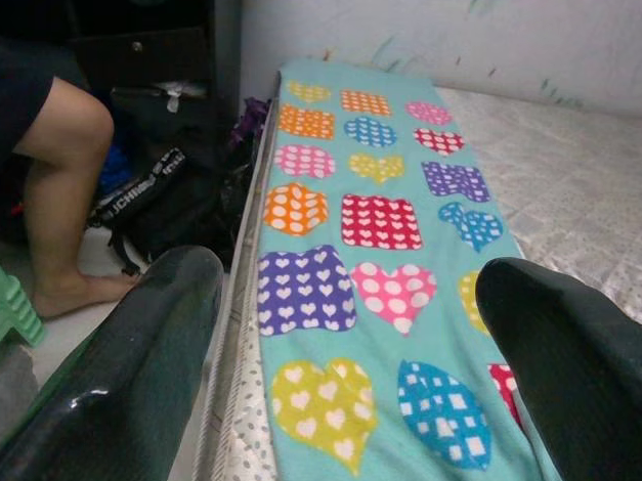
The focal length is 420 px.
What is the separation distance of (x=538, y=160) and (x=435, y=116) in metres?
0.28

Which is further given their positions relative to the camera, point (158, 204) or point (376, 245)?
point (158, 204)

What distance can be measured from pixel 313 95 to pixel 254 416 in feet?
2.77

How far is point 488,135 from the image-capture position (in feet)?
3.59

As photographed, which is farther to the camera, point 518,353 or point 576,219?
point 576,219

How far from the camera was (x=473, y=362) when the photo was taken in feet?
1.68

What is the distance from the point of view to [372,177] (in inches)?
32.51

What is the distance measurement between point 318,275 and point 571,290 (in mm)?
509

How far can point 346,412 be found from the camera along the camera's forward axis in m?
0.44

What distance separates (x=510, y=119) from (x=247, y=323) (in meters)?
1.06

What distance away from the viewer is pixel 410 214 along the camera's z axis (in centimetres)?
74.8

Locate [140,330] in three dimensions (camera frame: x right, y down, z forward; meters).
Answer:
(-0.028, 0.014, 0.065)

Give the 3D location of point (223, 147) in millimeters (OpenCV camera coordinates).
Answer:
(-255, -245, 1096)

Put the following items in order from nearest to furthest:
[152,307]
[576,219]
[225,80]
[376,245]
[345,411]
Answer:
[152,307] → [345,411] → [376,245] → [576,219] → [225,80]

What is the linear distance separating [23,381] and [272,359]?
0.67m

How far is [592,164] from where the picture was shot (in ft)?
3.50

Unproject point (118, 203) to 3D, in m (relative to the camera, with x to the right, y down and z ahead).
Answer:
(-0.538, -0.100, 1.107)

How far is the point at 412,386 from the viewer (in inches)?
18.49

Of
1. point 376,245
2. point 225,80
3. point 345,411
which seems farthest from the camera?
point 225,80

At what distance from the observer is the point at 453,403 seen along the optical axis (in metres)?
0.47

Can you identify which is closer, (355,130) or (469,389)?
(469,389)

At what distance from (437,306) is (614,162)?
2.857 feet

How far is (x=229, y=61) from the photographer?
1101 millimetres
